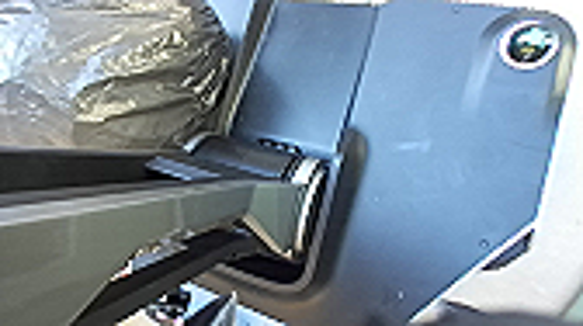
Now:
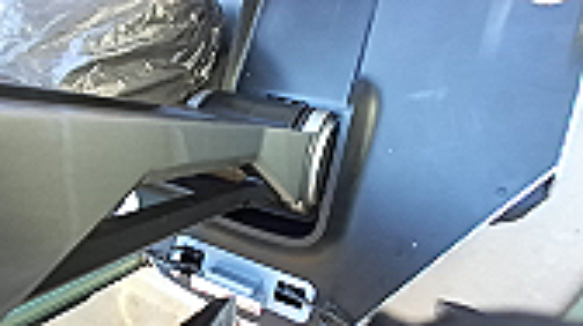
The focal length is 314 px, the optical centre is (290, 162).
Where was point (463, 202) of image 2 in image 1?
[447, 252]
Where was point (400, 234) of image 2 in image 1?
[387, 281]
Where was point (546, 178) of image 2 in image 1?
[525, 233]
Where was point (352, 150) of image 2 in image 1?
[341, 195]
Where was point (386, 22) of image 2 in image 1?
[375, 77]
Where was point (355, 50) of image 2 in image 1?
[345, 99]
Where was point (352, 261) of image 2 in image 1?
[339, 308]
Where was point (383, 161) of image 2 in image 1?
[370, 208]
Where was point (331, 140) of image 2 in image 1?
[320, 187]
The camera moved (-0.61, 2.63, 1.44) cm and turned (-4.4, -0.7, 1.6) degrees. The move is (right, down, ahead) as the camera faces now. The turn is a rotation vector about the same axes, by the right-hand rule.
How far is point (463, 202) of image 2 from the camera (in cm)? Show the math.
Same point in image 1: (447, 252)
Lens distortion: small
Corrected for the turn = (447, 252) rotated by (4.4, 0.7, -1.6) degrees = (451, 223)
Disparity in y = 223 − 202 = 21 px
Pixels from centre = 223 − 162 = 61 px
Depth = (focal length × move down − pixels from centre × move ahead) ÷ disparity = (314 × 2.63 − 61 × 1.44) ÷ 21 = (825.82 − 87.84) ÷ 21 = 737.98 ÷ 21 = 35.1 cm
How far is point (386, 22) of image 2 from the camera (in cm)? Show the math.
Same point in image 1: (375, 77)
Lens distortion: small
Corrected for the turn = (375, 77) rotated by (4.4, 0.7, -1.6) degrees = (378, 48)
Disparity in y = 48 − 22 = 26 px
Pixels from centre = 48 − 162 = -114 px
Depth = (focal length × move down − pixels from centre × move ahead) ÷ disparity = (314 × 2.63 − (-114) × 1.44) ÷ 26 = (825.82 − (-164.16)) ÷ 26 = 989.98 ÷ 26 = 38.1 cm
